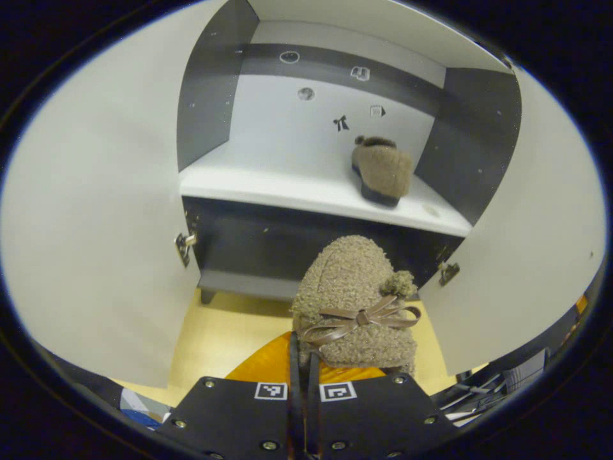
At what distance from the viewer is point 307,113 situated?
404 millimetres

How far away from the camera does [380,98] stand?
367mm

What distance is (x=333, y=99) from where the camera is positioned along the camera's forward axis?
37.7cm

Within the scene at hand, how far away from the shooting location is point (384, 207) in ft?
0.882

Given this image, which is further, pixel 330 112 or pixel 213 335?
pixel 330 112

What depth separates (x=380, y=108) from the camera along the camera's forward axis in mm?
388

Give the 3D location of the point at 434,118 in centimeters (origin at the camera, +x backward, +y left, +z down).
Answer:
(-38.2, -34.5, -33.5)

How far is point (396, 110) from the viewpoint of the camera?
0.387 metres

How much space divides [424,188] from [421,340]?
38.3 centimetres

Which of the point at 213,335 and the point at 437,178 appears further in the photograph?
the point at 437,178

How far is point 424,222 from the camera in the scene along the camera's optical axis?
270 mm

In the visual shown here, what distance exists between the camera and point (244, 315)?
1.130ft

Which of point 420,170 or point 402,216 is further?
point 420,170

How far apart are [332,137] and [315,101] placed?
11.3 cm

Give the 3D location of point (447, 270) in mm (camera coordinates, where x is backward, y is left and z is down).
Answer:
(-343, -294, 94)

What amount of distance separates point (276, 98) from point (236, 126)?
127 mm

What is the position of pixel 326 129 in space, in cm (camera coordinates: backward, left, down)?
(-43.2, -5.1, -27.3)

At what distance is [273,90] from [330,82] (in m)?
0.131

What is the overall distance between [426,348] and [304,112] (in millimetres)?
647

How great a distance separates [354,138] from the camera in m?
0.450

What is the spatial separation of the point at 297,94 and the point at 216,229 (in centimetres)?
37.6
